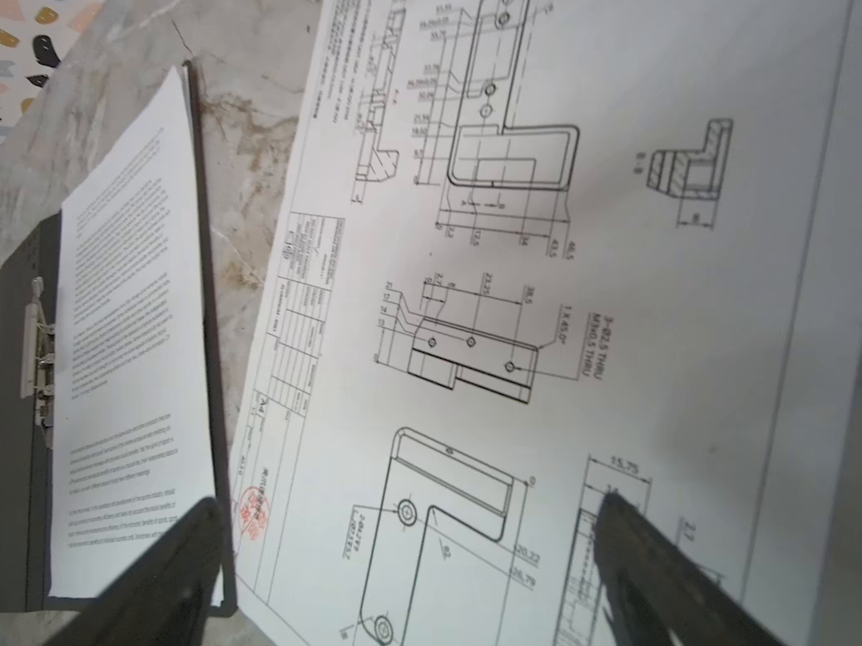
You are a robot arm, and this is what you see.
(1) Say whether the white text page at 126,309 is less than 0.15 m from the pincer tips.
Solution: no
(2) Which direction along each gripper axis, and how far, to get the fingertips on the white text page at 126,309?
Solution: left by 0.193 m, down by 0.060 m, forward by 0.189 m
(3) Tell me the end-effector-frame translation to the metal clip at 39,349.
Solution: left by 0.301 m, down by 0.114 m, forward by 0.223 m
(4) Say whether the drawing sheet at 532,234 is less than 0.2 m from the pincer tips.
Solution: yes
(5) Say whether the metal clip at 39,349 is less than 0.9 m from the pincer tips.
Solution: yes
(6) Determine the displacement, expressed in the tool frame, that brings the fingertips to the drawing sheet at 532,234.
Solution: right by 0.042 m, up by 0.038 m, forward by 0.066 m
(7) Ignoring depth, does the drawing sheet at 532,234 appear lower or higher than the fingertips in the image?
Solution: higher
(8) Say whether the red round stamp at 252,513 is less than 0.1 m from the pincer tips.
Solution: no
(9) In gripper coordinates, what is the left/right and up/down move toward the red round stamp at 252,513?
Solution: left by 0.071 m, down by 0.090 m
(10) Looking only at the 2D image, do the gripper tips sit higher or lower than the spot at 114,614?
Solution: higher
